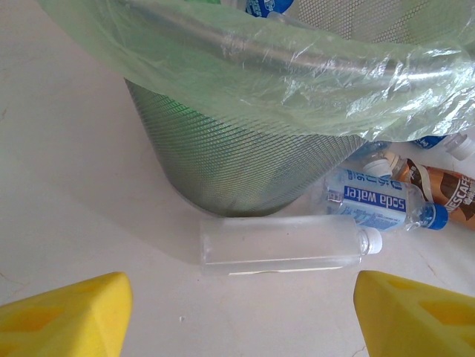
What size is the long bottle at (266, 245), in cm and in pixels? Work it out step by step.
True size ≈ 20.1 cm
Opposite edges: (201, 247), (381, 242)
Apparent size = √((381 - 201)² + (247 - 242)²) = 180 px
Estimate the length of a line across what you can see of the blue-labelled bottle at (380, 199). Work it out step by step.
True size ≈ 5.8 cm
Opposite edges: (374, 228), (385, 179)
Apparent size = √((385 - 374)² + (228 - 179)²) = 50 px
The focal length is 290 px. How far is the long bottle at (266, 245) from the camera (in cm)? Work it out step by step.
Depth = focal length · true size / apparent size = 290 · 20.1 / 180 = 32.4 cm
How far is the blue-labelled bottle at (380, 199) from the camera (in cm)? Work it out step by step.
Depth = focal length · true size / apparent size = 290 · 5.8 / 50 = 33.6 cm
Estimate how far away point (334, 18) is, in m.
0.31
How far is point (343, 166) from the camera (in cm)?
39.1
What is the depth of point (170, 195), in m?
0.36
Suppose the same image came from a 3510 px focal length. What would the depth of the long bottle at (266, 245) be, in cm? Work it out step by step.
Depth = focal length · true size / apparent size = 3510 · 20.1 / 180 = 391.9 cm
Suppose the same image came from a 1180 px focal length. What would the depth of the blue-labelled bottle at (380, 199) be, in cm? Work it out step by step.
Depth = focal length · true size / apparent size = 1180 · 5.8 / 50 = 136.9 cm
